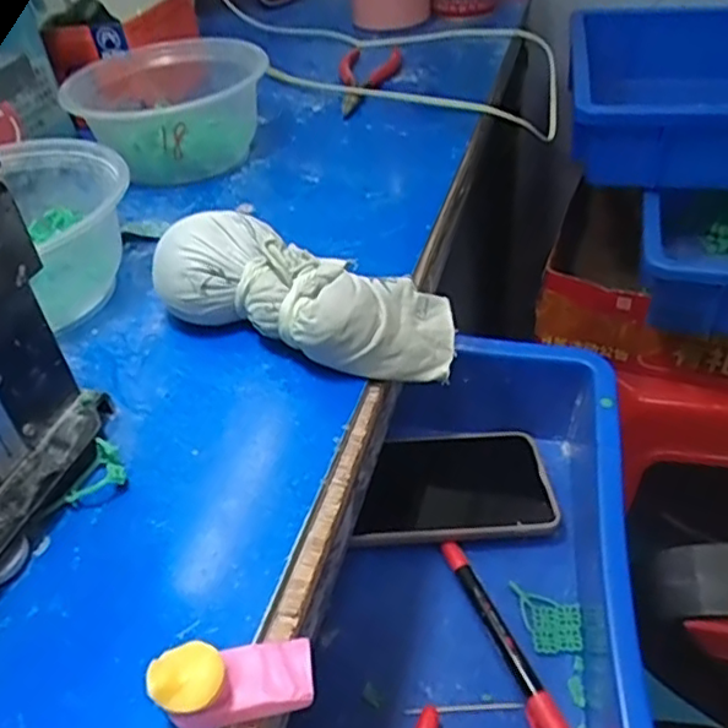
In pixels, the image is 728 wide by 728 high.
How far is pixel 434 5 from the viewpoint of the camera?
2.220 ft

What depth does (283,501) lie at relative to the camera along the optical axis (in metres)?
0.268

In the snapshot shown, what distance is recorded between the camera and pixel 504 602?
1.270ft

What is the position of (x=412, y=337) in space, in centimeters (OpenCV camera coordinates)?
(2.1, -1.2, 31.4)

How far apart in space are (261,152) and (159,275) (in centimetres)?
19.5

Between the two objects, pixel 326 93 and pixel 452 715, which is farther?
pixel 326 93

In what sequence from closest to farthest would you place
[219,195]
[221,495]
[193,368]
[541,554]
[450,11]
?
[221,495]
[193,368]
[541,554]
[219,195]
[450,11]

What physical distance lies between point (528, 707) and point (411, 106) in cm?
40.0

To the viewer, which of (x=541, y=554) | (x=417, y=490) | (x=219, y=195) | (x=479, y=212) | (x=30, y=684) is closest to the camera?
(x=30, y=684)

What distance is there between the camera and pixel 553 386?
432mm

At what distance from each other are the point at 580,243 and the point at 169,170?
650 mm

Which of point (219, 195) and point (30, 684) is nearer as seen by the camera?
point (30, 684)

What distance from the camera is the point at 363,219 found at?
42.1 cm

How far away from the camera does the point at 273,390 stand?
31.5 cm

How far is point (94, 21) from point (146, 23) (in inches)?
1.58

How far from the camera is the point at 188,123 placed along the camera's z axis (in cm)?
43.5

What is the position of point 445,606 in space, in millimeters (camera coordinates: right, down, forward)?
(45, 134, 393)

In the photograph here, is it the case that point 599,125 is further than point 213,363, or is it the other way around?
point 599,125

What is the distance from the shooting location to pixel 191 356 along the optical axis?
0.339 meters

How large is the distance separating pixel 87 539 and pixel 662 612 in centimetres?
31.2

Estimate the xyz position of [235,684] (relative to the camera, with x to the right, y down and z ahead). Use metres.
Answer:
(-0.039, 0.096, 0.213)

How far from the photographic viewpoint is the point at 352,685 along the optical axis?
0.356 metres

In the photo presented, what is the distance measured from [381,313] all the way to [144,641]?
156mm
